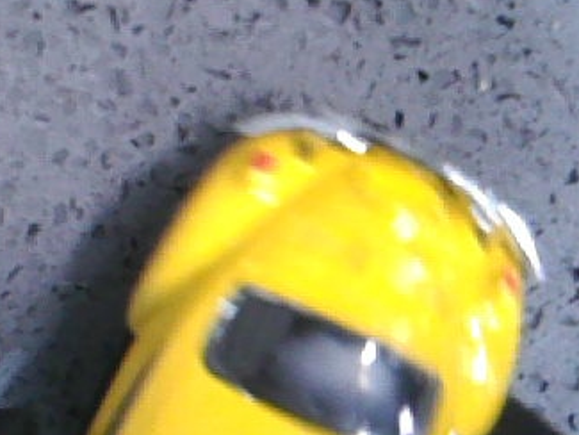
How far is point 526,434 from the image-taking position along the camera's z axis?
0.333ft

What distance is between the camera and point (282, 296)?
0.317ft

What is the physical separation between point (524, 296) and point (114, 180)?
59 millimetres

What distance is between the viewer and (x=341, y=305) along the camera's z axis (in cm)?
9.6

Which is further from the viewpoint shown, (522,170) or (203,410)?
(522,170)

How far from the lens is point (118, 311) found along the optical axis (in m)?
0.126

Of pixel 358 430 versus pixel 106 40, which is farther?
pixel 106 40

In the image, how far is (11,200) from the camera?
0.404 feet

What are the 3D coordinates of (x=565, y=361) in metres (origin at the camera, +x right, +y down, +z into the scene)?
(0.038, 0.020, 0.123)

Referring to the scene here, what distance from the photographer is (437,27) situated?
11.3 centimetres

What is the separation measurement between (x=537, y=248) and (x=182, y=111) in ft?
0.168

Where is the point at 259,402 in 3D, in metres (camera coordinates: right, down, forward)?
(-0.003, 0.020, 0.093)

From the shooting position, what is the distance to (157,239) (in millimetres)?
123

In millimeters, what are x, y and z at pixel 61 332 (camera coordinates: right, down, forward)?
(-34, 17, 128)

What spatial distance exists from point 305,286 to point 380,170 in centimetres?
1.7

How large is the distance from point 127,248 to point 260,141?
0.029 m

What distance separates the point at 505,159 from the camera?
0.116 metres

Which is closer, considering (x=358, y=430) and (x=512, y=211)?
(x=358, y=430)

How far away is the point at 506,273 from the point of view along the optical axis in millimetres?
104

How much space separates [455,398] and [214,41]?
5.4 cm

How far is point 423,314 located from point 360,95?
3.3 centimetres
